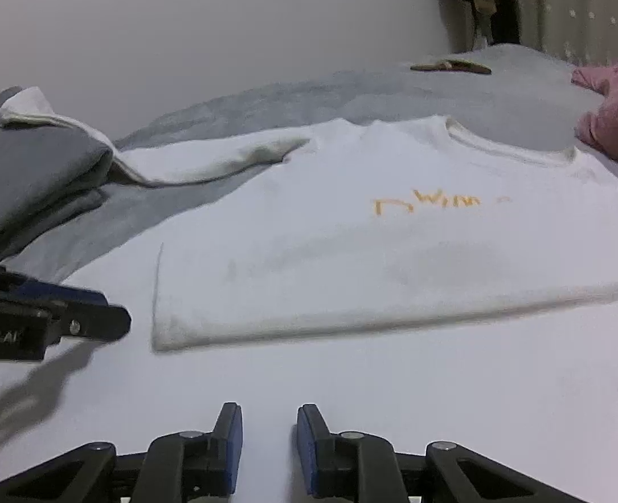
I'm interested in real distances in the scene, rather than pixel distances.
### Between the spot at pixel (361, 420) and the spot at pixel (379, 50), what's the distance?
About 198.3 centimeters, straight-line.

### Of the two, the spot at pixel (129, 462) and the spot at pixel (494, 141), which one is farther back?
I'd go with the spot at pixel (494, 141).

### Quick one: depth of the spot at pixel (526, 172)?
Close to 34.3 centimeters.

